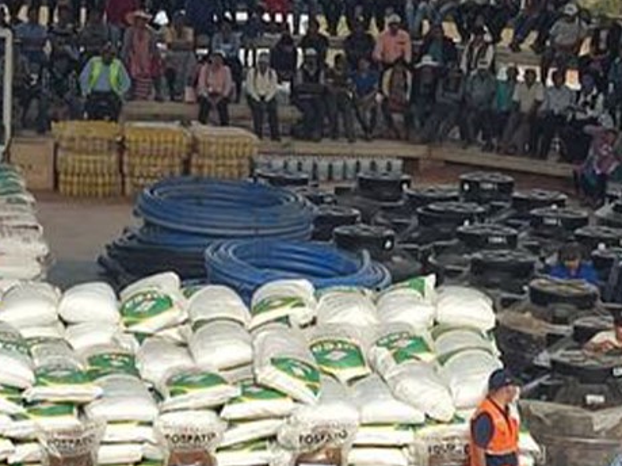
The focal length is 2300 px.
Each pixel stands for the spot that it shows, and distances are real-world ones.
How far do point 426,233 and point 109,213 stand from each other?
6.16 m

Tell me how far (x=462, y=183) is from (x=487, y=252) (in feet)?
13.5

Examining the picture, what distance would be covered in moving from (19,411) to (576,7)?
1735 cm

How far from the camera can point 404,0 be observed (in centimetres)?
2914

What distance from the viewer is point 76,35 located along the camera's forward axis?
28019 millimetres

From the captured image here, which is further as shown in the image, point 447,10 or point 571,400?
point 447,10

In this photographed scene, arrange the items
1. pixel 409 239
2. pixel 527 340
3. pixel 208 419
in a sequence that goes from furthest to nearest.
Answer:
1. pixel 409 239
2. pixel 527 340
3. pixel 208 419

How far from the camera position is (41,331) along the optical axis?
45.9ft

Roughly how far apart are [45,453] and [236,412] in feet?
3.55

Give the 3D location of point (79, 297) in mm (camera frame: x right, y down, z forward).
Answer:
(-1436, 399, 14255)

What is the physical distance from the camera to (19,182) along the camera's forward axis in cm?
1803

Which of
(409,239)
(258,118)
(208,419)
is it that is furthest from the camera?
(258,118)

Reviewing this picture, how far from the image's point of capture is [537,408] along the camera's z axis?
14.0 meters

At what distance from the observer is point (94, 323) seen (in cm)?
1411

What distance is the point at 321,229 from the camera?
1905 cm

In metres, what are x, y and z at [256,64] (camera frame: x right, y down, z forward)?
(-0.66, -2.06, 28.06)

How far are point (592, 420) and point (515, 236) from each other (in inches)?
197

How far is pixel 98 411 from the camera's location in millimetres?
12571

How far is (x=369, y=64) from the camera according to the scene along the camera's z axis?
28371 mm

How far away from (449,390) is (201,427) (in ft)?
4.80

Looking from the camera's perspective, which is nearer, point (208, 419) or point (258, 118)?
point (208, 419)

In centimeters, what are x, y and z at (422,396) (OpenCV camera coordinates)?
(62, 91, 1286)

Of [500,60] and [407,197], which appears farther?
[500,60]
